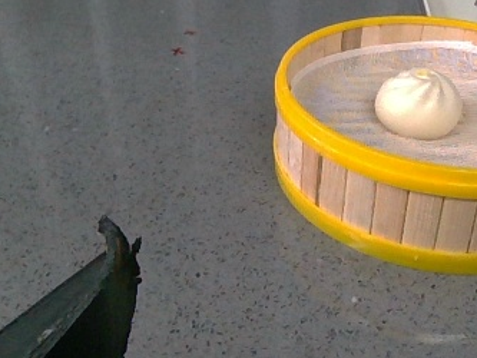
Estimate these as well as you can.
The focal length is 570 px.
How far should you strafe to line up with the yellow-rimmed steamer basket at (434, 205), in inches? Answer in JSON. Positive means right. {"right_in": 2.0}
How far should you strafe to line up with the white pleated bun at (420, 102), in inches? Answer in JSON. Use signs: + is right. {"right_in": 2.2}
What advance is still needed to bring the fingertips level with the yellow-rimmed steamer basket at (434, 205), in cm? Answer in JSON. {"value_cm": 16.1}
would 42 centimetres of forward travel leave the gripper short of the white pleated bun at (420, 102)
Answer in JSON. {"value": false}
